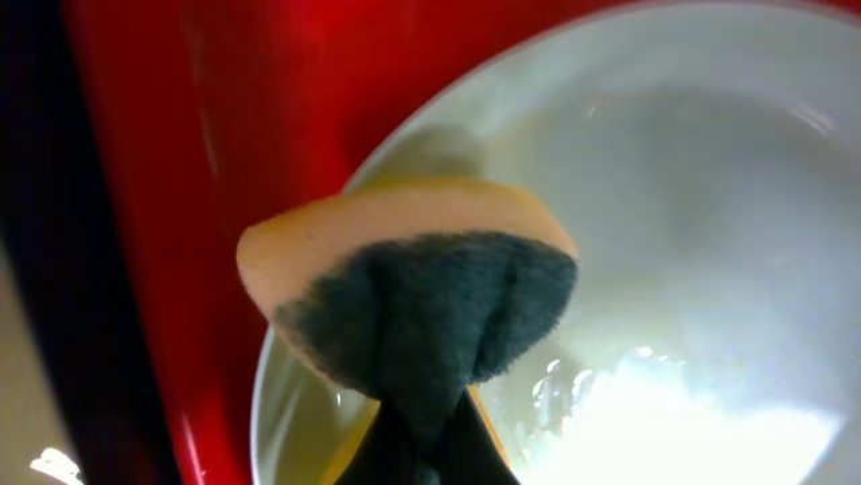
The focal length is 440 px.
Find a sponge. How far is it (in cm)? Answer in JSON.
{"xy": [410, 276], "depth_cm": 7.7}
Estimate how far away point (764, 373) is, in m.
0.122
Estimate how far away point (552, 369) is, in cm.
11.5
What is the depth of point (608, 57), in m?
0.090
